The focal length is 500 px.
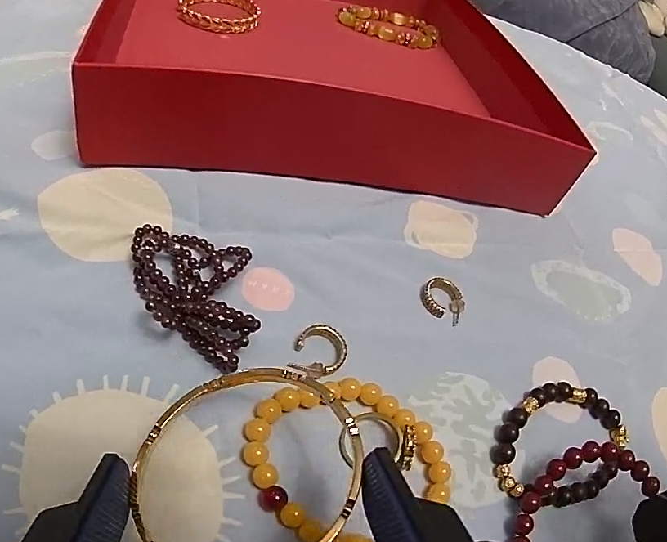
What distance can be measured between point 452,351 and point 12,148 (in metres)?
0.208

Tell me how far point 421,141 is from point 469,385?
0.103 metres

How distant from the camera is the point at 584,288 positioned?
0.241 metres

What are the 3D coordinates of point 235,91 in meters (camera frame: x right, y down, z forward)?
(-0.035, -0.068, 0.178)

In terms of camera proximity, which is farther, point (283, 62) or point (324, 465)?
point (283, 62)

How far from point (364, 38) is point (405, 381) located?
26.7 centimetres

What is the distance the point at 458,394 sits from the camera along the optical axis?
0.178 metres

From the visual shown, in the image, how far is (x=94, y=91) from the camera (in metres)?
0.165

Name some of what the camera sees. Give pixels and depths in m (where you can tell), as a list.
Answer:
- red box (324,125): 0.199 m
- yellow bead bracelet (344,464)
- gold bangle (250,477)

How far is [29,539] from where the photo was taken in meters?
0.066

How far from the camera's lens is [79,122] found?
0.174m

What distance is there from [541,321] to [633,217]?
0.165m

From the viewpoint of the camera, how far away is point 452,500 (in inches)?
6.00

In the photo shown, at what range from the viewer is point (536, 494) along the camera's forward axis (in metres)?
0.157

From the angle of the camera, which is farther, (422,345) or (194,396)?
(422,345)

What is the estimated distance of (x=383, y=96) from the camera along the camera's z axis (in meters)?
0.191

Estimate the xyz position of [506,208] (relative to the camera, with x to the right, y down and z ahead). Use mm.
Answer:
(93, -35, 257)

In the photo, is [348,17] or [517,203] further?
[348,17]
